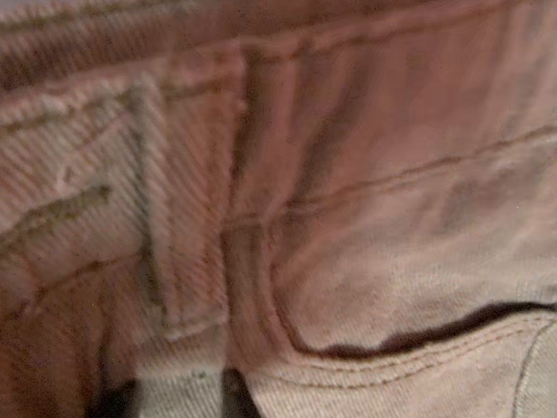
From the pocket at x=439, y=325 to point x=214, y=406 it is 7.6 centimetres.
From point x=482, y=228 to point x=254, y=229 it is 7.4 centimetres.
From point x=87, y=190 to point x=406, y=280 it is 9.3 centimetres.
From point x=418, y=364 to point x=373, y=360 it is 2.0 centimetres.
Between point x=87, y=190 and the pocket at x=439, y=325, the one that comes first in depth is point x=87, y=190.
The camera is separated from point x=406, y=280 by 12.4 centimetres.
